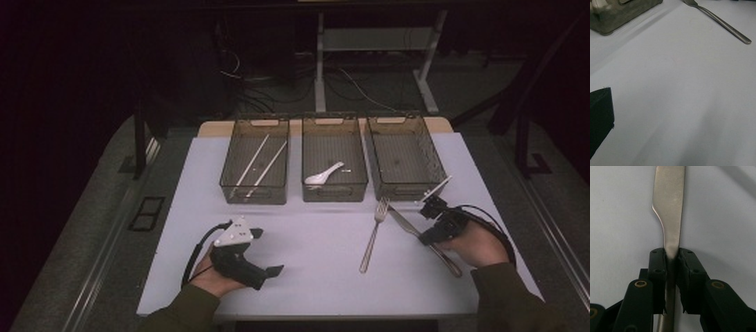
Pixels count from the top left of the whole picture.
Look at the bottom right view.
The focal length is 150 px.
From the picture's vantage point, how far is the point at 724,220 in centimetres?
11.0

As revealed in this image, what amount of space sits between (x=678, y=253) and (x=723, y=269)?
4.2cm

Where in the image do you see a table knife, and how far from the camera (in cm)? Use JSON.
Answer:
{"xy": [670, 210], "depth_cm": 8.8}

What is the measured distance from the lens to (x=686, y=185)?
0.316 feet

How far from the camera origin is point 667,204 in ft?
0.29

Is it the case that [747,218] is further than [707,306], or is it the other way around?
[747,218]

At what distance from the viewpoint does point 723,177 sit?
4.20 inches

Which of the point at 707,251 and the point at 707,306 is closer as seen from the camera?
the point at 707,306

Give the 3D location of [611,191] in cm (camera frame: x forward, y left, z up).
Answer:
(10.2, 4.4, 4.0)

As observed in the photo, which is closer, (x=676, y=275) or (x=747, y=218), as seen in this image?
(x=676, y=275)

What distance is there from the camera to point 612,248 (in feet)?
0.35

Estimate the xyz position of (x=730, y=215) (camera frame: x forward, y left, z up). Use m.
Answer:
(0.110, -0.040, 0.024)

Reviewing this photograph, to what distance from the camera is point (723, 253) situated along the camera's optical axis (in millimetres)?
112

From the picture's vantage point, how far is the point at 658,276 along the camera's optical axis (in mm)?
70

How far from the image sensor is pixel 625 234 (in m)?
0.10

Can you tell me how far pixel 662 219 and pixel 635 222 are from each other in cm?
2.6

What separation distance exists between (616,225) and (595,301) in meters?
0.06
